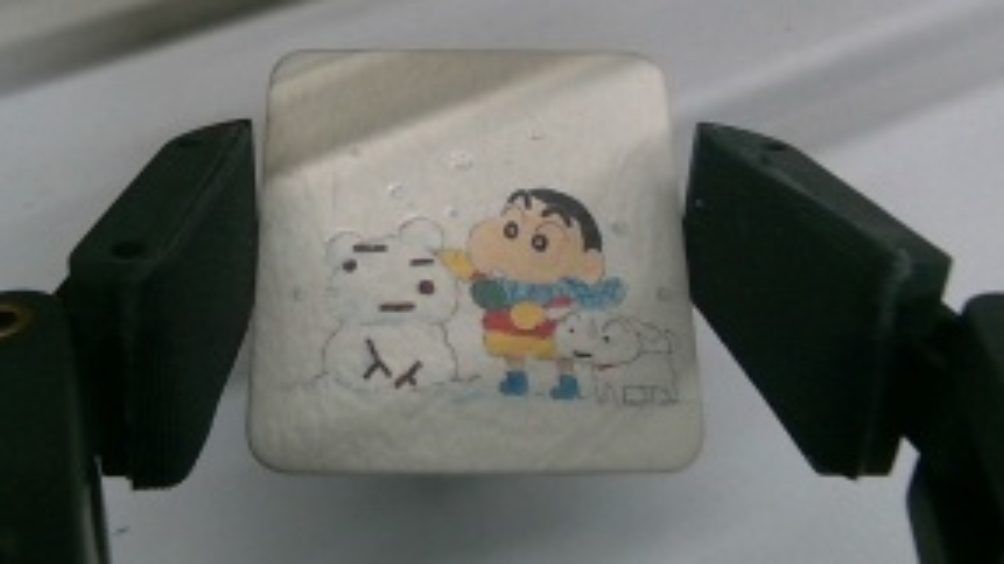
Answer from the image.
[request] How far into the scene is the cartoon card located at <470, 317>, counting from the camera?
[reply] Around 0.093 m
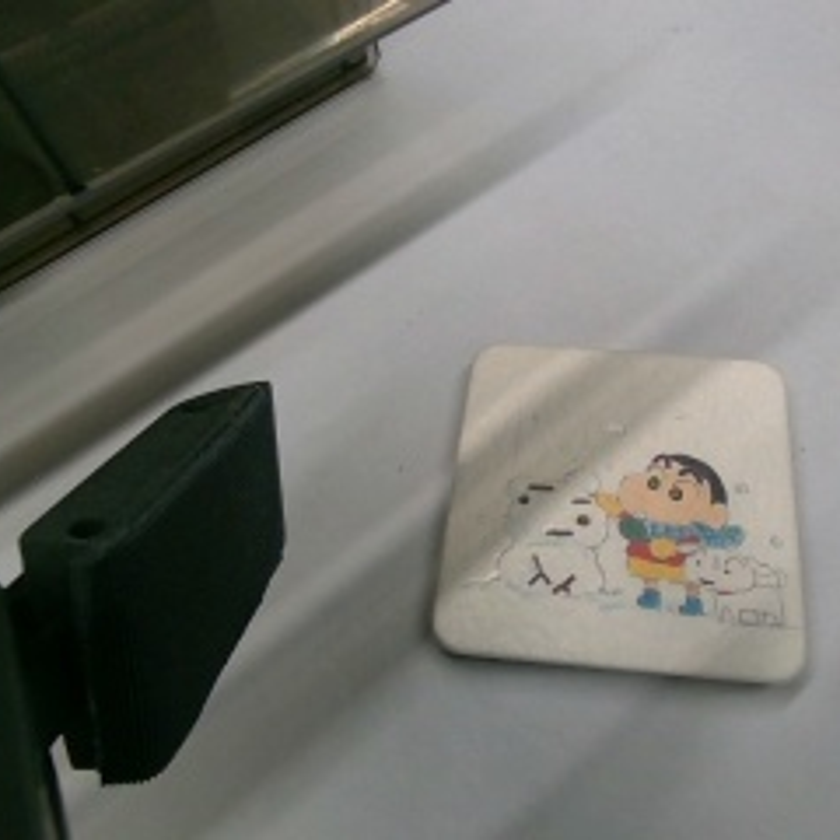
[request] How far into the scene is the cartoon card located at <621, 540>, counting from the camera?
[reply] Around 0.129 m
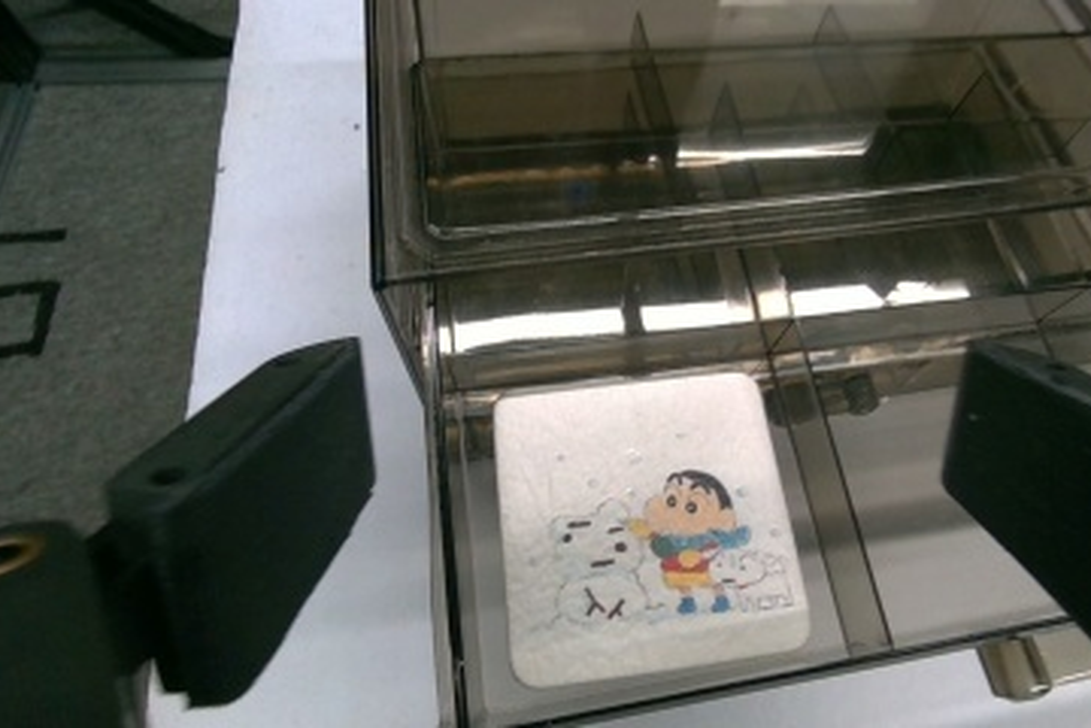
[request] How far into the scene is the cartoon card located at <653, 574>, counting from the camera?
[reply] Around 0.125 m
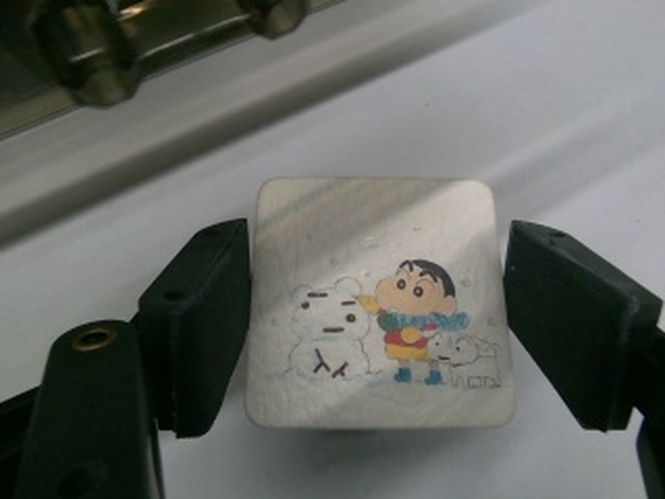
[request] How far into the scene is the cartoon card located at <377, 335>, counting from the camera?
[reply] Around 0.091 m
